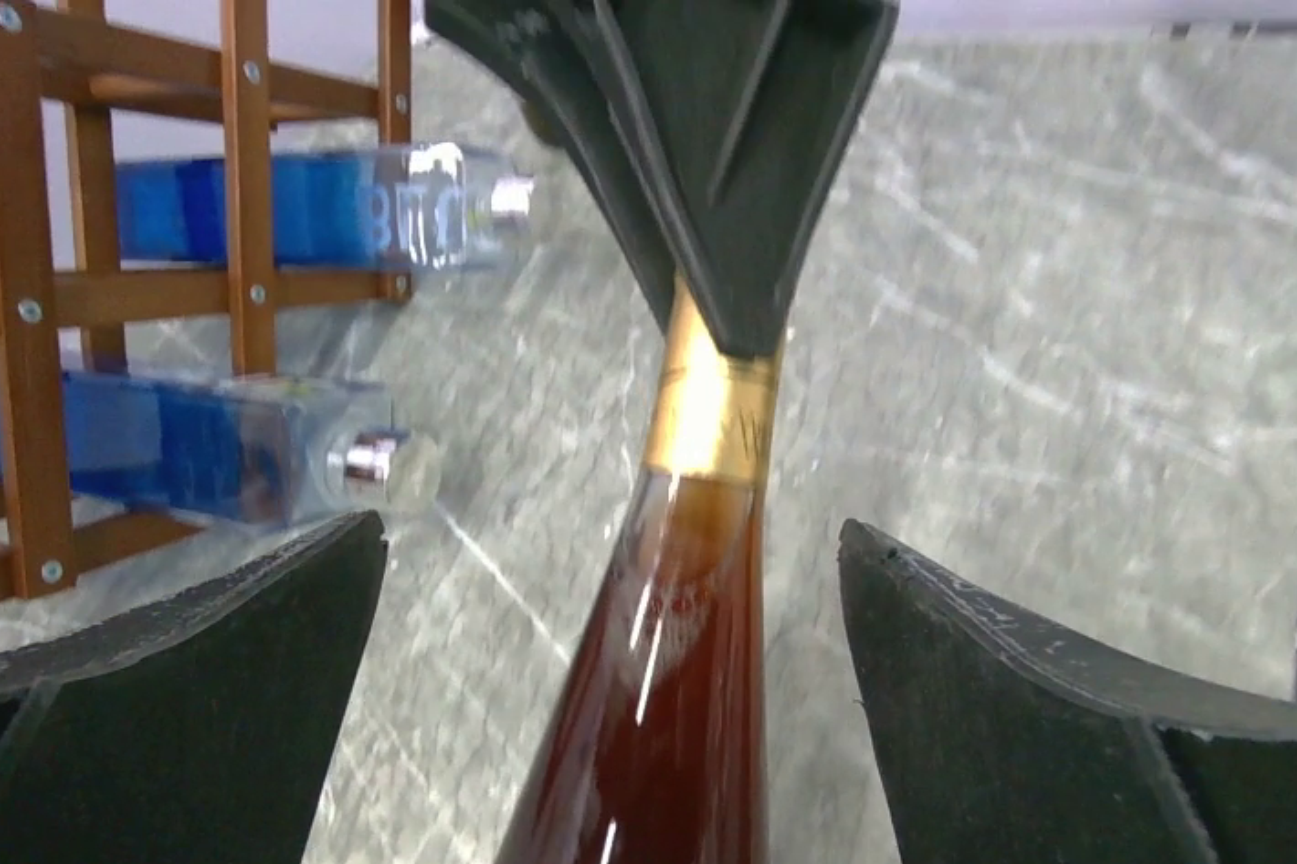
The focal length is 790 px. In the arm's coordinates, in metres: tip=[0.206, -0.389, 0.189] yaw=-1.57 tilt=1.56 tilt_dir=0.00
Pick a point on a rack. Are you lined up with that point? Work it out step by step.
Rack: at (17, 309)
Where the gripper would land, going straight down: (637, 585)
Offset right in the picture ≈ -0.240 m
Offset up in the picture ≈ 0.140 m
Picture right, in the arm's axes = (cos(yaw), sin(yaw)) = (cos(-1.57), sin(-1.57)) = (0.001, -1.000)
Picture up, in the arm's axes = (-sin(yaw), cos(yaw)) = (1.000, 0.001)
Move = offset right × picture right + offset up × picture up = -0.240 × (0.001, -1.000) + 0.140 × (1.000, 0.001) = (0.140, 0.240) m
Goal = tip + move = (0.206, -0.389) + (0.140, 0.240) = (0.346, -0.149) m
Distance to move = √(0.140² + 0.240²) = 0.278 m
Lined up (within 0.02 m)? 0.278 ≥ 0.02, so no
